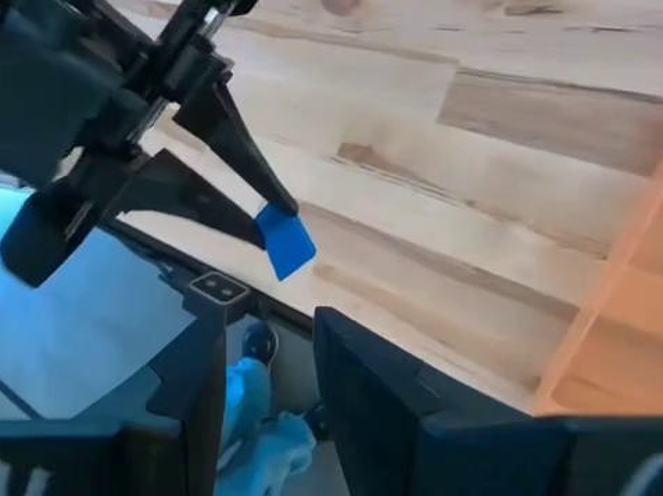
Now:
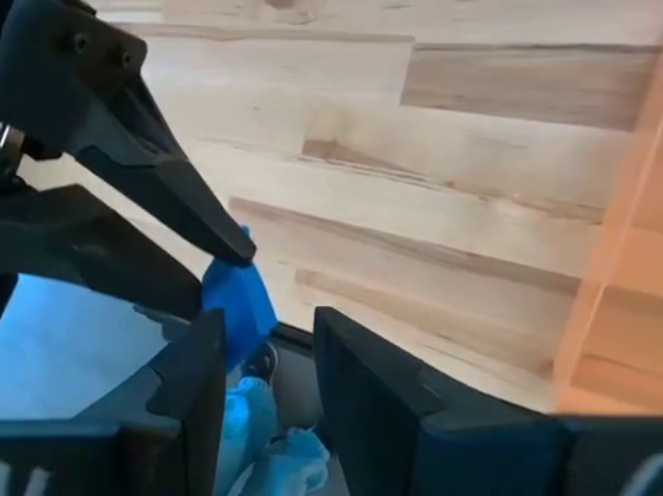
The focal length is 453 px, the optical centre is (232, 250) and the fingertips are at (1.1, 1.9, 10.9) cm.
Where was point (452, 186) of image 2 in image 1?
[473, 205]
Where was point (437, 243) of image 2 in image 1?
[450, 255]
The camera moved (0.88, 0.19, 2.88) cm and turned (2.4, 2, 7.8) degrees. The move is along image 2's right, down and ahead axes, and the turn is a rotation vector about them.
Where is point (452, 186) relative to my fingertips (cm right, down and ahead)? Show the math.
In image 1: (473, 205)
Lens distortion: small
Without the rotation = (473, 205) rotated by (-2.4, -2, -7.8) degrees = (445, 194)
Shift in y = 194 - 186 = 8 px, too small to triangulate
Depth by eye ≈ 29.8 cm
Right of the camera = (x - centre x) · depth / focal length = (452 - 232) · 29.8 / 453 = 14.5 cm
Down from the camera = (y - centre y) · depth / focal length = (186 - 250) · 29.8 / 453 = -4.2 cm
Offset = (right, down, depth) - fingertips = (14.5, -4.2, 29.8) - (1.1, 1.9, 10.9) = (13.4, -6.1, 18.9) cm
Between the fingers? no
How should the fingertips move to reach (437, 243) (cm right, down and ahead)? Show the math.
In image 1: (450, 255)
Lens distortion: small
Without the rotation = (450, 255) rotated by (-2.4, -2, -7.8) degrees = (431, 246)
Shift in x = 431 - 437 = -6 px, too small to triangulate
Depth by eye ≈ 30.9 cm
Right of the camera = (x - centre x) · depth / focal length = (437 - 232) · 30.9 / 453 = 14.0 cm
Down from the camera = (y - centre y) · depth / focal length = (243 - 250) · 30.9 / 453 = -0.5 cm
Offset = (right, down, depth) - fingertips = (14.0, -0.5, 30.9) - (1.1, 1.9, 10.9) = (12.9, -2.4, 20.0) cm
Between the fingers? no
